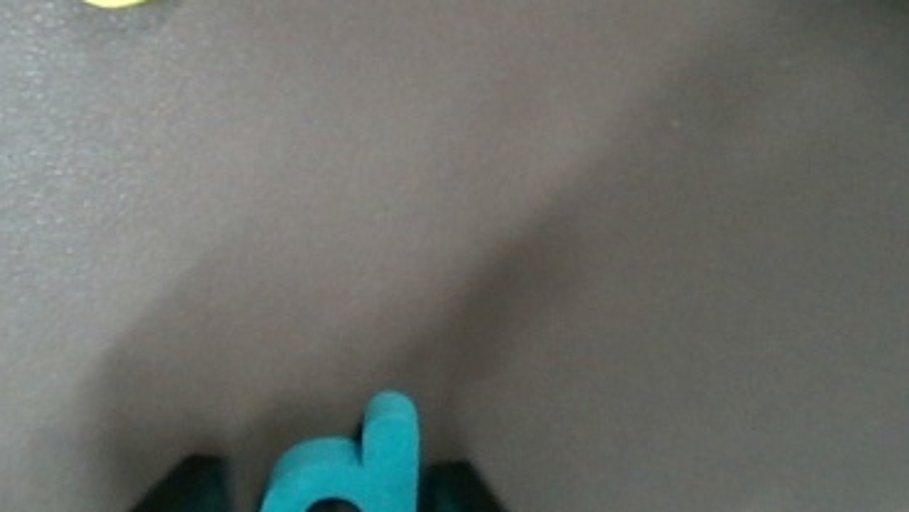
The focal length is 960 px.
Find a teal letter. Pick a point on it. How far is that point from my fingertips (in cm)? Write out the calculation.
Where the fingertips would meet: pixel (334, 505), depth ≈ 16.4 cm
Teal letter: pixel (328, 473), depth ≈ 14.3 cm
Forward = object depth - fingertip depth = 14.3 - 16.4 = -2.1 cm
Right of the fingertips ≈ 0.0 cm
Down from the fingertips ≈ -1.2 cm
Straight-line distance = √(forward² + right² + down²) = √((-2.1)² + 0.0² + (-1.2)²) = 2.4 cm
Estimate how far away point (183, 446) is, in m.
0.15
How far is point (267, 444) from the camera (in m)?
0.15
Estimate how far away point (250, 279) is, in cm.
14.5
